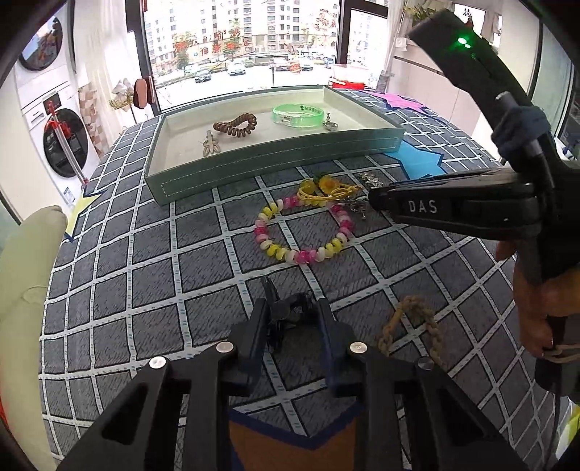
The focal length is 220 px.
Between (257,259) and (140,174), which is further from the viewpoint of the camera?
(140,174)

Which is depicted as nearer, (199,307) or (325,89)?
(199,307)

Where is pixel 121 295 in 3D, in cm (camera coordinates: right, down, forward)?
(-12.8, 3.5, 12.9)

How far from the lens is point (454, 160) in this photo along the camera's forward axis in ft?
0.841

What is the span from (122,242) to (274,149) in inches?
6.38

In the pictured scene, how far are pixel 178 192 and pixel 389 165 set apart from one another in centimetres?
22.3

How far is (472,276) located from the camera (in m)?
0.140

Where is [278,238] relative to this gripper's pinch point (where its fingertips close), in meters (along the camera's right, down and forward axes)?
(-0.010, -0.041, 0.030)

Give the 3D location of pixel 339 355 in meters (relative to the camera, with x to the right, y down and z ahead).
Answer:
(0.017, 0.039, 0.073)

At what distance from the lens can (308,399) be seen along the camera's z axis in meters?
0.098

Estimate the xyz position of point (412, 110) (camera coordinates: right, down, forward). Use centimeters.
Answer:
(27.8, -31.9, 39.3)

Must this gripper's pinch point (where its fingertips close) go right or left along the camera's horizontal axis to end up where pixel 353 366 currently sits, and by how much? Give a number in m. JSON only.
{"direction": "right", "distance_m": 0.022}

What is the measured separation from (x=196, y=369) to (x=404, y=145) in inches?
13.10

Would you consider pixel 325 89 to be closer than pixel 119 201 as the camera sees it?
No

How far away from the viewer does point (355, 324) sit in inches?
4.84

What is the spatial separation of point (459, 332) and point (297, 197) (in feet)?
0.530

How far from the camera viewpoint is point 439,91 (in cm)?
113.3

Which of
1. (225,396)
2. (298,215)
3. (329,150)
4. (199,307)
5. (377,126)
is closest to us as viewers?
(225,396)

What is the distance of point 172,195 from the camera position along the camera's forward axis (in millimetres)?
180

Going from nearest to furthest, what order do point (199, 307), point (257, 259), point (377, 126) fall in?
point (199, 307) < point (257, 259) < point (377, 126)

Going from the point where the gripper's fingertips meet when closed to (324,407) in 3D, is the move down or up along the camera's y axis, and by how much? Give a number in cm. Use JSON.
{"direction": "down", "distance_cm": 4.9}

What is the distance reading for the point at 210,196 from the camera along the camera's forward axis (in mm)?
189

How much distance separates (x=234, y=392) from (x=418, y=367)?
0.065 m

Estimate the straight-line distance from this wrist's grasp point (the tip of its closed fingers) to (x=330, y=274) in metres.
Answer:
0.033

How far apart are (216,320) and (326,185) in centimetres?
13.9

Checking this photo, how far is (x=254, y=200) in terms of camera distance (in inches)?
7.26

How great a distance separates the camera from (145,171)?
162mm
